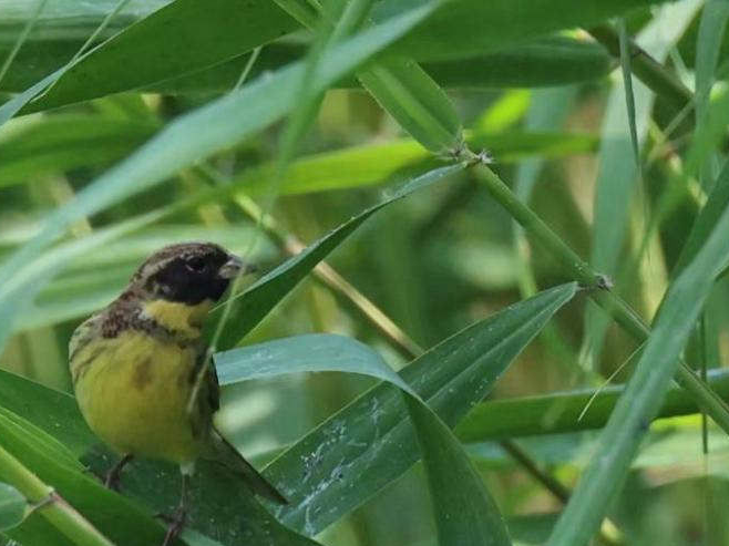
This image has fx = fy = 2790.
<question>How broad is the green leaf at 387,419?</question>
<answer>In reality, the green leaf at 387,419 is 1.0 inches wide.</answer>
<question>Estimate the camera's range to the green leaf at 387,419.</question>
<answer>The image puts the green leaf at 387,419 at a depth of 34.4 inches.</answer>
